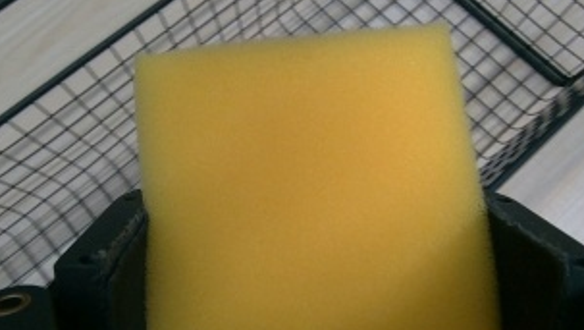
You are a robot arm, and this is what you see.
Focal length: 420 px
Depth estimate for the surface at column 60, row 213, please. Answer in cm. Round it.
roughly 23 cm

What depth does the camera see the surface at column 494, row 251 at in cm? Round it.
roughly 8 cm

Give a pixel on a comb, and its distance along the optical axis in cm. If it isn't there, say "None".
None

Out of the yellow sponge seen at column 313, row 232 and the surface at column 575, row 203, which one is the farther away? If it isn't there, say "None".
the surface at column 575, row 203

